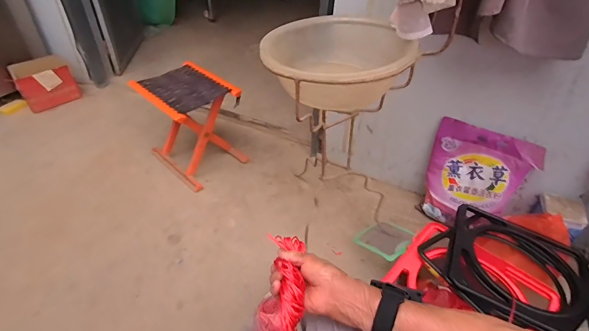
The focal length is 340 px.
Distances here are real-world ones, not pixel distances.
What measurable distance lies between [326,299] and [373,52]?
2.233 feet

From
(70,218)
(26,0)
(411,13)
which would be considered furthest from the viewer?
(26,0)

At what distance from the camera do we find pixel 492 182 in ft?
3.338

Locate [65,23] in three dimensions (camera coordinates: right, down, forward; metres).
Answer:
(-1.054, -0.651, 1.579)

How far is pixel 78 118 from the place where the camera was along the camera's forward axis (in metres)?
1.757

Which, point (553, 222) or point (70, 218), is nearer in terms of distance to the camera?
point (553, 222)

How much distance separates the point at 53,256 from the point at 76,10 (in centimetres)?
112.1

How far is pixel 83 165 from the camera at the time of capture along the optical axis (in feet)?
4.812

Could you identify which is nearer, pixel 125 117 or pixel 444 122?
pixel 444 122

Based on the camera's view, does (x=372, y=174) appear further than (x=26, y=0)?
No

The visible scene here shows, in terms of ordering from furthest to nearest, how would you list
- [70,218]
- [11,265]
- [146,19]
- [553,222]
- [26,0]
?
1. [146,19]
2. [26,0]
3. [70,218]
4. [11,265]
5. [553,222]

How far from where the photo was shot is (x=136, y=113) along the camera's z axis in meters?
1.693

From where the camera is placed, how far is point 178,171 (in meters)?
1.297

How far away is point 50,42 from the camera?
1.652 meters

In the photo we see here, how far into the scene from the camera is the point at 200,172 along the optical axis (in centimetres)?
130.6

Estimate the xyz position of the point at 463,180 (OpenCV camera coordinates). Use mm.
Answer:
(528, 47, 1071)

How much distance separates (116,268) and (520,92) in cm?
121.1

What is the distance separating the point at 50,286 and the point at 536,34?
142.5 cm

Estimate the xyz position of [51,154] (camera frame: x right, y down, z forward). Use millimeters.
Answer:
(-1163, -55, 1645)

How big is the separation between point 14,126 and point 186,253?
1255 mm

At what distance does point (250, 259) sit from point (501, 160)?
2.564 feet

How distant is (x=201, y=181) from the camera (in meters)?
1.287

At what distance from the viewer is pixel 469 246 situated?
863 mm
